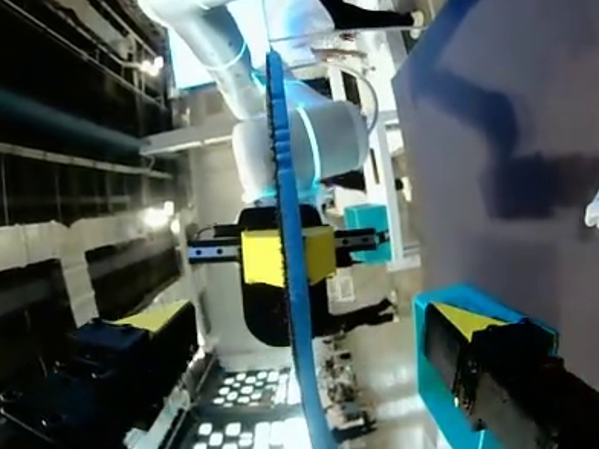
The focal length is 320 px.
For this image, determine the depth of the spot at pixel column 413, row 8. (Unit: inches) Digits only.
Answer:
80
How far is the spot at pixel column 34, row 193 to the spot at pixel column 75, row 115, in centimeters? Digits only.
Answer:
163
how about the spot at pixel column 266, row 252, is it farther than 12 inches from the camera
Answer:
nope
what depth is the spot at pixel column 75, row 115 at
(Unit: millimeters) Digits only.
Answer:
4582
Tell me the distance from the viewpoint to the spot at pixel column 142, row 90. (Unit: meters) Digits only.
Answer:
6.53
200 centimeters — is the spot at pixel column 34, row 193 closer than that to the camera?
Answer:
nope
